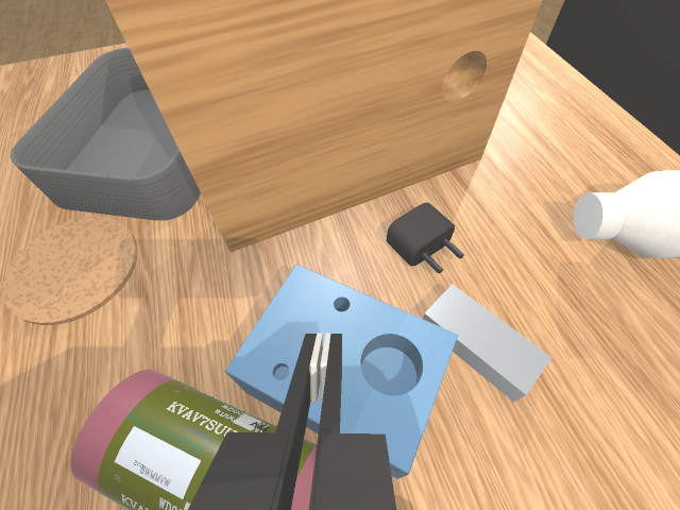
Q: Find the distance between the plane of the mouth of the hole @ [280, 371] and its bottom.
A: 0.5 centimeters
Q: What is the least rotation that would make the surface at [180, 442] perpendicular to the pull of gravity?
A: 10°
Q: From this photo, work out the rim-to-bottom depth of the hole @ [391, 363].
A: 2.0 centimeters
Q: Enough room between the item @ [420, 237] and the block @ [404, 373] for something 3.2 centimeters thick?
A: yes
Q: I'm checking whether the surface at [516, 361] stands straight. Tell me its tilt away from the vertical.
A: 90°
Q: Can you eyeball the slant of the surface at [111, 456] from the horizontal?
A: 22°
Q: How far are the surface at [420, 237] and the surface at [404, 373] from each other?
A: 8.8 centimeters
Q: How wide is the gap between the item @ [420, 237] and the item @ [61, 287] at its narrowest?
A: 17.8 centimeters
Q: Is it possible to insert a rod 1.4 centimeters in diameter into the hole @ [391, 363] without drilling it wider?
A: yes
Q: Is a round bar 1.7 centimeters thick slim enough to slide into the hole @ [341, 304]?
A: no
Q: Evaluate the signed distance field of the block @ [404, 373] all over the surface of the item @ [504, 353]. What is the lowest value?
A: 1.0 centimeters
